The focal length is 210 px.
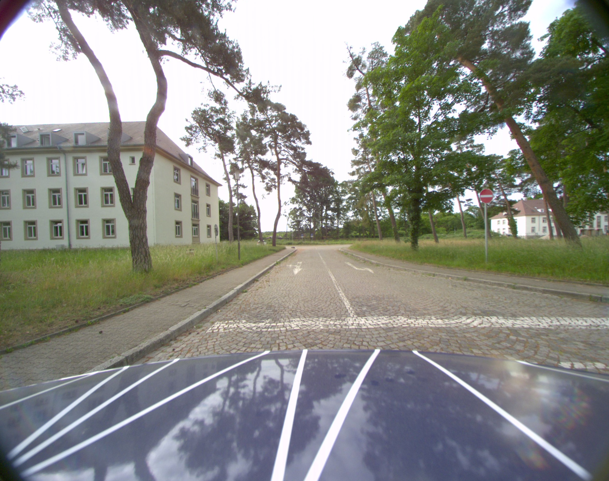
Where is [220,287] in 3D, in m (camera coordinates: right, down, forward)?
(-2.91, 1.53, 7.28)

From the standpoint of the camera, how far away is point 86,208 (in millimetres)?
23736

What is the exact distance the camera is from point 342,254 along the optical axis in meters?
22.5

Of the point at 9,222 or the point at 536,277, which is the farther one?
the point at 9,222

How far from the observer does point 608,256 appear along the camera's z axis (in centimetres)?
656

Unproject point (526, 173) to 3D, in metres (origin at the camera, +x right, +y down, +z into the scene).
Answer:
(15.34, -4.81, 14.84)

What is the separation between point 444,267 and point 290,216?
6998 centimetres

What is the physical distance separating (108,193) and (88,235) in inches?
247

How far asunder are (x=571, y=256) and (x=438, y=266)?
4.08 meters

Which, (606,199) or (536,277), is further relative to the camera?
(606,199)

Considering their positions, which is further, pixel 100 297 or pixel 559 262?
pixel 559 262

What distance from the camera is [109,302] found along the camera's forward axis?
501 cm

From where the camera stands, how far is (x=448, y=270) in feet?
31.2

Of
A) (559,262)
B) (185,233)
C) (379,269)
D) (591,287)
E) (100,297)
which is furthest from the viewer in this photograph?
(185,233)

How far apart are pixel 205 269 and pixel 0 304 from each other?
5.13 meters

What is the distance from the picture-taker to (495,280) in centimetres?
768

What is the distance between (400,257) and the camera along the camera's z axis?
14.0 metres

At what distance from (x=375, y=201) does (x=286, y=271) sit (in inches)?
1298

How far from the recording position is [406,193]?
16348mm

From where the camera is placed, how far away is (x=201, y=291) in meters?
6.72

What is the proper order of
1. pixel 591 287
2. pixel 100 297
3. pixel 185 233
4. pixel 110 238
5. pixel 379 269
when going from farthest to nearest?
pixel 185 233
pixel 110 238
pixel 379 269
pixel 591 287
pixel 100 297

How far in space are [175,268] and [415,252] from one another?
40.5 ft

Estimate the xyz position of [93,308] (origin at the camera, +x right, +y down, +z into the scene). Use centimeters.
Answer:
(-460, 143, 465)
